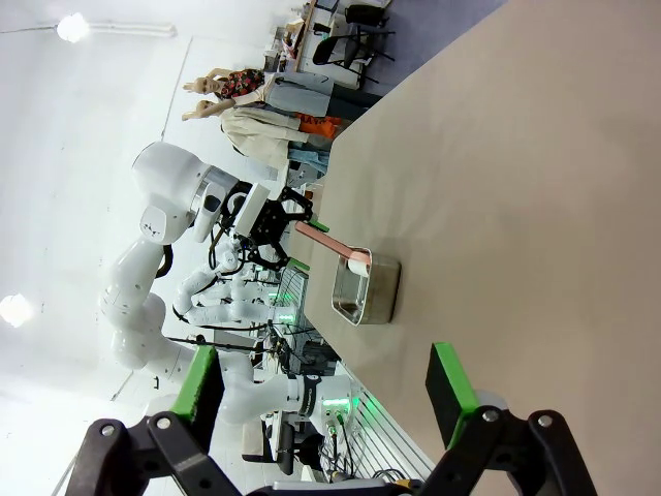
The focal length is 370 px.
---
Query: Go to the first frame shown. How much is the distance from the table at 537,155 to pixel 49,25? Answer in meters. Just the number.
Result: 5.95
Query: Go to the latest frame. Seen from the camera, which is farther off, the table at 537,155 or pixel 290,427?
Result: pixel 290,427
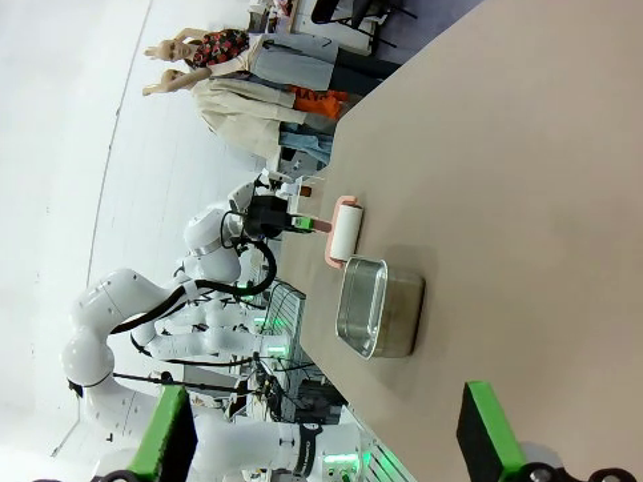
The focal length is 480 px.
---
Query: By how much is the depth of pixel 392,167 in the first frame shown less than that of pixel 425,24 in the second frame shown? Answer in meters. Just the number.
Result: 2.39
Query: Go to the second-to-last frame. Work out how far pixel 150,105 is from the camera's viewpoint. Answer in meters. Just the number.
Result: 3.98
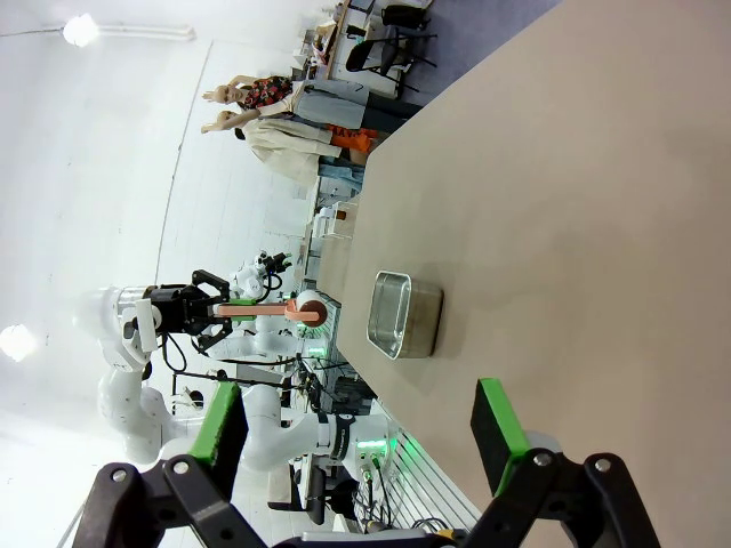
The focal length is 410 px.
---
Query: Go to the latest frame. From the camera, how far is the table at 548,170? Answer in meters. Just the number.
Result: 0.39
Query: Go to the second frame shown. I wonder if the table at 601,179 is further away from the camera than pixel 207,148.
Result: Nope.
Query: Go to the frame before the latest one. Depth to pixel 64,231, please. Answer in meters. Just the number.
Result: 4.04
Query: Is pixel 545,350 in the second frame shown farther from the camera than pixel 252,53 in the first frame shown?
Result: Nope.
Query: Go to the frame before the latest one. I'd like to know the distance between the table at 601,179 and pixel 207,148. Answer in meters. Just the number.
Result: 4.31
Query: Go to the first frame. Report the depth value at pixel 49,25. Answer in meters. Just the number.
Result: 3.35
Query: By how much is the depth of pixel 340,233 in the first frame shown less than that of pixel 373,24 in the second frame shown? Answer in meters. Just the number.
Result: 2.73
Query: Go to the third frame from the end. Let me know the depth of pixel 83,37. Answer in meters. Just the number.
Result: 3.59
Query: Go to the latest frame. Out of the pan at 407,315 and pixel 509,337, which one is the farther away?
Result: pan at 407,315
